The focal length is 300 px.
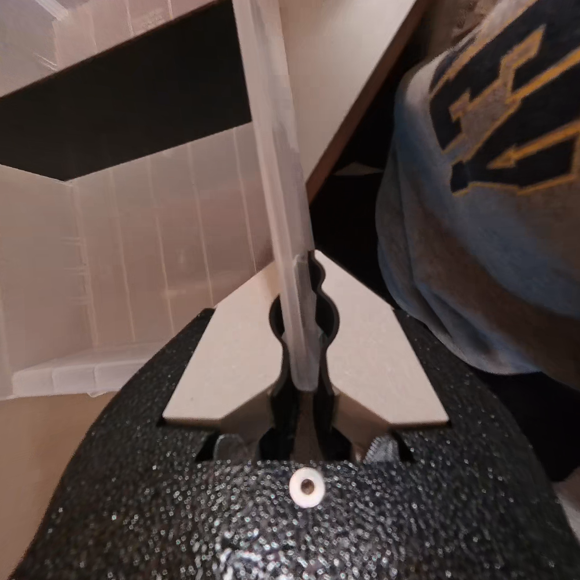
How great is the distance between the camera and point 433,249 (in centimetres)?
29.6

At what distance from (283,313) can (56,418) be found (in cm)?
29.4

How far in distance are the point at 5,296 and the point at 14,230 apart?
4.6cm

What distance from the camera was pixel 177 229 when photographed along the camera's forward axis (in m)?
0.220

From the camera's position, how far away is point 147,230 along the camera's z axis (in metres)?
0.227

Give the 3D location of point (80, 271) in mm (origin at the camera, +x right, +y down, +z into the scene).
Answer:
(-166, -15, 245)

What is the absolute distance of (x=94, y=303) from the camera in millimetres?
245

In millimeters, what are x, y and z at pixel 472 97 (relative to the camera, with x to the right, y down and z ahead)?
(131, -137, 200)

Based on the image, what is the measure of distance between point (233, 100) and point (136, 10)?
14.5cm

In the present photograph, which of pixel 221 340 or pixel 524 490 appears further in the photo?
pixel 221 340

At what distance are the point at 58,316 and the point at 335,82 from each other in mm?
290

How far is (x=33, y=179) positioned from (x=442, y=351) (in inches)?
11.46

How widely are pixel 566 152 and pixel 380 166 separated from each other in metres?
0.291

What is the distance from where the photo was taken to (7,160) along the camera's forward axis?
20.4 cm

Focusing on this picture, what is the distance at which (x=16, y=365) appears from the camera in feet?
0.675

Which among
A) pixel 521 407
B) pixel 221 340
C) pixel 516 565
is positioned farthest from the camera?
pixel 521 407

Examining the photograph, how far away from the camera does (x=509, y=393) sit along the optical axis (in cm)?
33.4

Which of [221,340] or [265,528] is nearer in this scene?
[265,528]

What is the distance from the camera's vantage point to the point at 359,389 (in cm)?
7.0

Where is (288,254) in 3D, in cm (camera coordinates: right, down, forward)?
(0.0, -1.3, 10.4)

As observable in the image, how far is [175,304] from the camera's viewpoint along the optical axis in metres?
0.222

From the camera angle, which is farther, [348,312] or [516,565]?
[348,312]

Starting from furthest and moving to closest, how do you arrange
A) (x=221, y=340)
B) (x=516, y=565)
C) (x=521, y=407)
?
(x=521, y=407), (x=221, y=340), (x=516, y=565)
